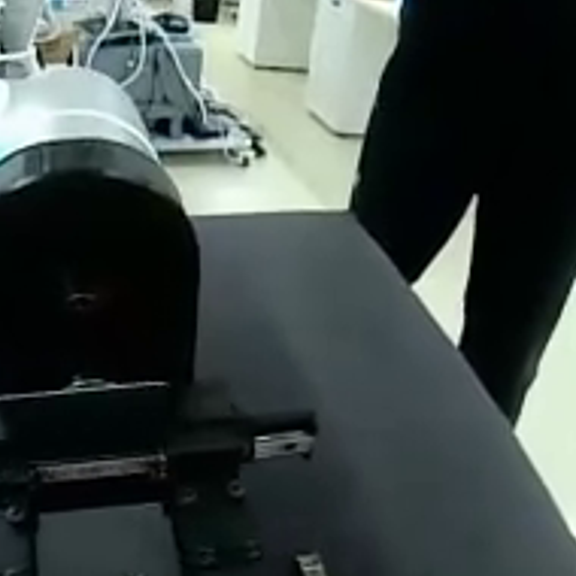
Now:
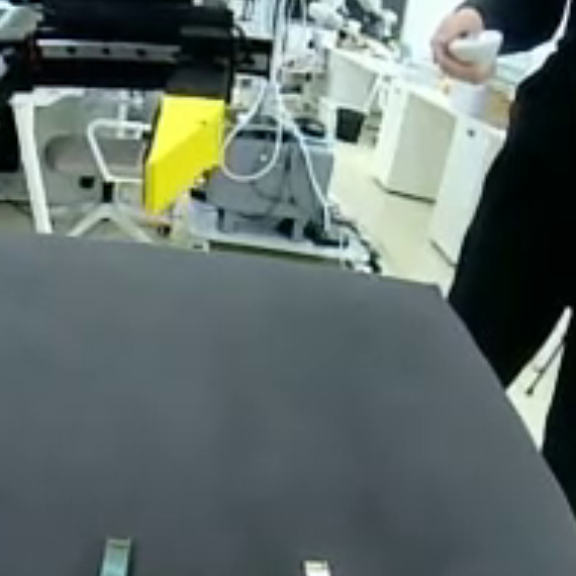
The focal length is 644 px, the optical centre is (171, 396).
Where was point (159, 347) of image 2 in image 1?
hidden
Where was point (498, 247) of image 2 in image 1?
[399, 146]
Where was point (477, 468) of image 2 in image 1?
[427, 419]
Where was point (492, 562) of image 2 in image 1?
[457, 516]
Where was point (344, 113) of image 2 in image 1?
out of view
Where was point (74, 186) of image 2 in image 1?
out of view
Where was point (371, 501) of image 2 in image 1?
[339, 480]
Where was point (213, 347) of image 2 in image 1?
hidden
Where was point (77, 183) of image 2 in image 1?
out of view
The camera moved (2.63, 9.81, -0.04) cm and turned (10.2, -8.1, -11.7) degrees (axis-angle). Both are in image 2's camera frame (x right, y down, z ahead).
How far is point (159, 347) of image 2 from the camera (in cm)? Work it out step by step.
Same point in image 1: hidden, so can't triangulate
Estimated depth ≈ 54.4 cm
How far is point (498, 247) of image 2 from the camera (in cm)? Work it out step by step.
Same point in image 1: (399, 146)
Lens distortion: too large to triangulate
Estimated depth ≈ 90.9 cm
